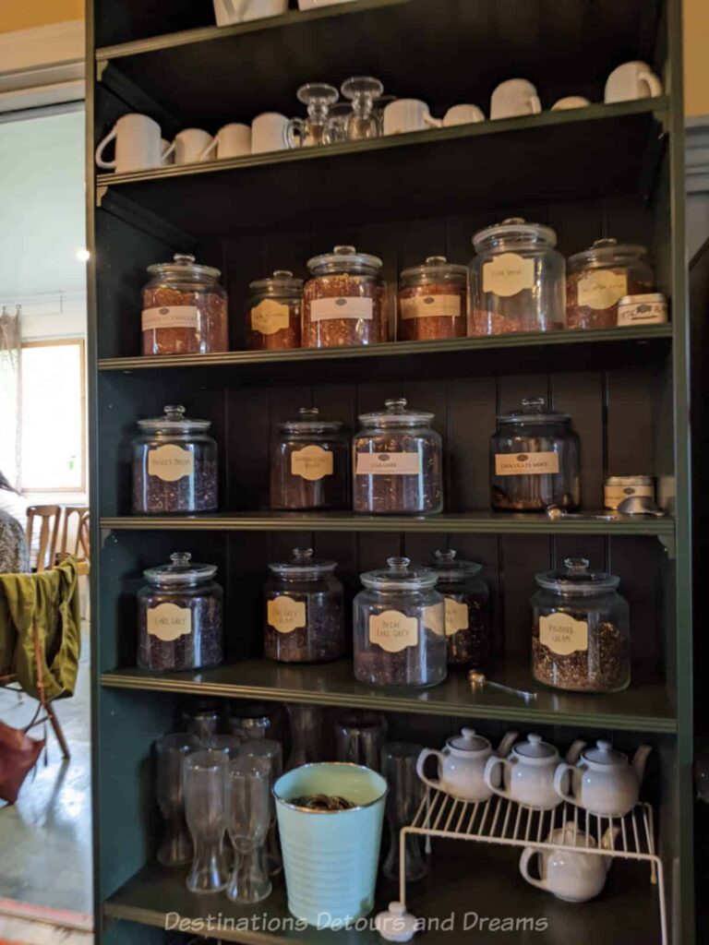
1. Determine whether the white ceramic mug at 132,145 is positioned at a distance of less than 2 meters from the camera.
Yep
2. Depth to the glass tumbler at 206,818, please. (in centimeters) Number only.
153.2
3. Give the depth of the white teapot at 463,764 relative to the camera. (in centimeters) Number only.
148.5
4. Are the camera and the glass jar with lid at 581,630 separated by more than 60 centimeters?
Yep
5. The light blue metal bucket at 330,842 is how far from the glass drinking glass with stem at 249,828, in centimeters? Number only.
15.0
